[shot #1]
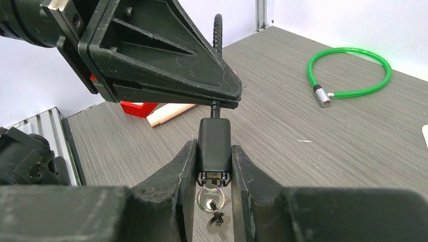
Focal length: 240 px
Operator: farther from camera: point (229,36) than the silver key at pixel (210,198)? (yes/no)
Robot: yes
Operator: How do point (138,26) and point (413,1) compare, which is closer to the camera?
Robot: point (138,26)
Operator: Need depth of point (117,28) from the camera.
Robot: 12.6 centimeters
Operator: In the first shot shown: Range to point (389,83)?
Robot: 52.3 centimeters
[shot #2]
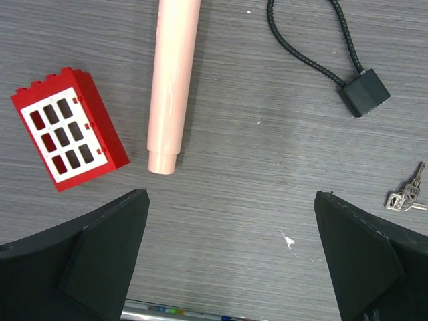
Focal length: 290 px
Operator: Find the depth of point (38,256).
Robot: 7.0 centimeters
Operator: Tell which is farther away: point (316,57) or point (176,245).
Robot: point (176,245)
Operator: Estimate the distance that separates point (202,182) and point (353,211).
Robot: 20.3 centimeters
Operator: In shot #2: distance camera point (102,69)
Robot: 29.0 centimeters
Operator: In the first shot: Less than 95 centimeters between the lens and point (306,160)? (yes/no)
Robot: yes
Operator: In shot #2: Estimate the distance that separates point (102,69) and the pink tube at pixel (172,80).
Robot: 8.3 centimeters
